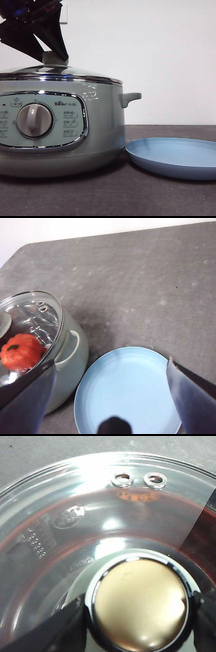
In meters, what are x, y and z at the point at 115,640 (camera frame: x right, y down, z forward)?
(0.003, 0.035, 0.108)

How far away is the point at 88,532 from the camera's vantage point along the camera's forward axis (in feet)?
0.745

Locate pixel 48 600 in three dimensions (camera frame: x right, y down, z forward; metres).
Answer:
(-0.044, 0.042, 0.225)

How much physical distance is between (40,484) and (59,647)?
14.1 cm

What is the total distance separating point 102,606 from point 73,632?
0.58 inches

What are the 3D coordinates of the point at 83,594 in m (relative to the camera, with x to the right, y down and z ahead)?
(-0.010, 0.022, 0.128)

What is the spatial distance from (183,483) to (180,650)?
0.421 ft

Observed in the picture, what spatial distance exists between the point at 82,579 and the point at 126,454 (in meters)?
0.115

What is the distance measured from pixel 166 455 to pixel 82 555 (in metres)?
0.229

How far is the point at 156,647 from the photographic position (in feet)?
0.346

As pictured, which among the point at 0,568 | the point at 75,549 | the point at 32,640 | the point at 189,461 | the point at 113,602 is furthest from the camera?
the point at 189,461

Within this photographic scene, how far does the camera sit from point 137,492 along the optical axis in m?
0.214

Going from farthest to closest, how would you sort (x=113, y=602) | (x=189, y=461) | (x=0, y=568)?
(x=189, y=461) → (x=0, y=568) → (x=113, y=602)

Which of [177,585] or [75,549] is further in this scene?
[75,549]

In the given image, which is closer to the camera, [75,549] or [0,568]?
[0,568]

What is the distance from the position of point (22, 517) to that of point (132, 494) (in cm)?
7.8

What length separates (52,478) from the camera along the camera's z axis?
0.211 meters

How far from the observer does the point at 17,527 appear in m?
0.207

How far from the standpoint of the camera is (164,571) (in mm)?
118

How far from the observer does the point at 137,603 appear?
4.40 inches

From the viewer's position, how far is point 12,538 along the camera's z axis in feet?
0.682

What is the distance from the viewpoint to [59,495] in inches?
8.33

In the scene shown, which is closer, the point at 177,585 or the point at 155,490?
the point at 177,585
